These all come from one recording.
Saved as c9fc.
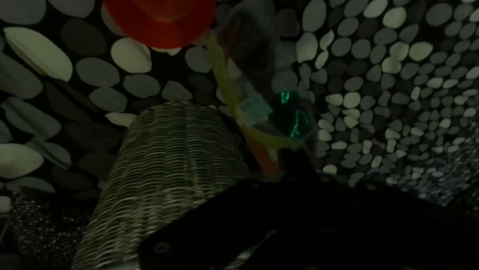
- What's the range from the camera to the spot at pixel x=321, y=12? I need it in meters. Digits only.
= 0.354
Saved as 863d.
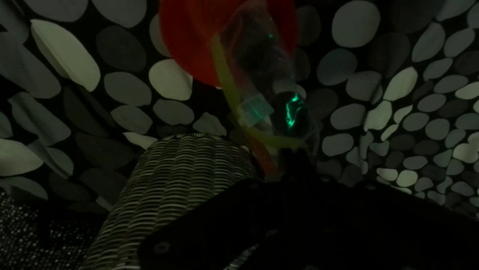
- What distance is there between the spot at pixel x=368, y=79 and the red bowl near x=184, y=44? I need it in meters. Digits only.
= 0.195
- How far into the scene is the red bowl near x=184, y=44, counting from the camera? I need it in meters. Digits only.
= 0.272
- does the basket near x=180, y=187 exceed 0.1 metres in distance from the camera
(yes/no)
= Yes.
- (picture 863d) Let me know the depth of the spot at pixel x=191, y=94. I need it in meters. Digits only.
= 0.331
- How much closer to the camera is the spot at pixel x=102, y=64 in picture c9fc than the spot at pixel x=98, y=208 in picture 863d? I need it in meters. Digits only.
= 0.120
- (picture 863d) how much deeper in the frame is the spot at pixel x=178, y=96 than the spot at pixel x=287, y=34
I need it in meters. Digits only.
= 0.076
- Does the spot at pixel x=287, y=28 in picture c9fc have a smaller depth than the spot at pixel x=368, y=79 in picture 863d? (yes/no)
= No.
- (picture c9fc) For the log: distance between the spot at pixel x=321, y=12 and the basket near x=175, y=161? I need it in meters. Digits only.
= 0.266
